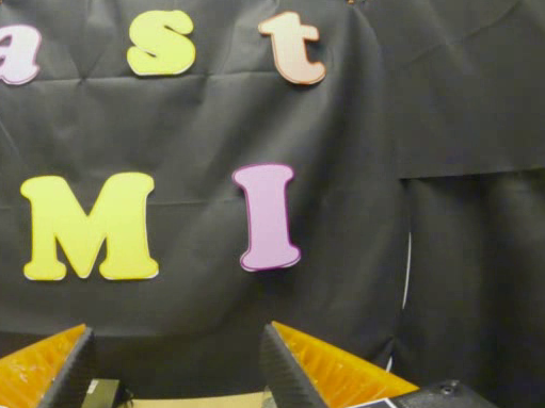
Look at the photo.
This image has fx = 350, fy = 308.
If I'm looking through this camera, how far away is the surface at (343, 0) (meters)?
1.042 m.

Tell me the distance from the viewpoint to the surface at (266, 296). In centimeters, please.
88.1 cm.

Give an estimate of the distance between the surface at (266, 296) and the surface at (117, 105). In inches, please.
27.5 in.

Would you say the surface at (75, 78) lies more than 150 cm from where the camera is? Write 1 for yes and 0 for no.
0

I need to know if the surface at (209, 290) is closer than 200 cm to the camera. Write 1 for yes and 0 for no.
1

